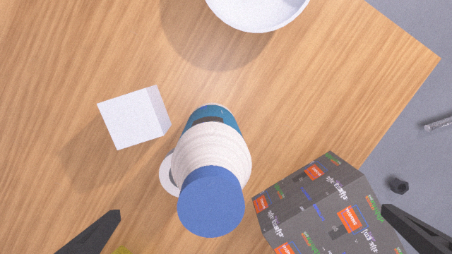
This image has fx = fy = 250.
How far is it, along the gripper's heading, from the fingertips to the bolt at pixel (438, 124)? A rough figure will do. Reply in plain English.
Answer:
The forward offset of the bolt at pixel (438, 124) from the gripper's fingertips along the gripper's pointing direction is 7 in.
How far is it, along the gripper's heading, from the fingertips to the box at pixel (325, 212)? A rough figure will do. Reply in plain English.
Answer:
The forward offset of the box at pixel (325, 212) from the gripper's fingertips along the gripper's pointing direction is 4 in.
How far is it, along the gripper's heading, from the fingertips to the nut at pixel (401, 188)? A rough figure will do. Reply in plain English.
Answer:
The forward offset of the nut at pixel (401, 188) from the gripper's fingertips along the gripper's pointing direction is 7 in.
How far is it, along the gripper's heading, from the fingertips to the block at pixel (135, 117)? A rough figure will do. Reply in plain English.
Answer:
The forward offset of the block at pixel (135, 117) from the gripper's fingertips along the gripper's pointing direction is 5 in.
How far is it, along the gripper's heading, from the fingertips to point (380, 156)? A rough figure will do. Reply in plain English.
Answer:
The forward offset of point (380, 156) from the gripper's fingertips along the gripper's pointing direction is 7 in.
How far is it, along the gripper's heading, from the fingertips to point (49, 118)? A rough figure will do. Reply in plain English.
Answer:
The forward offset of point (49, 118) from the gripper's fingertips along the gripper's pointing direction is 6 in.
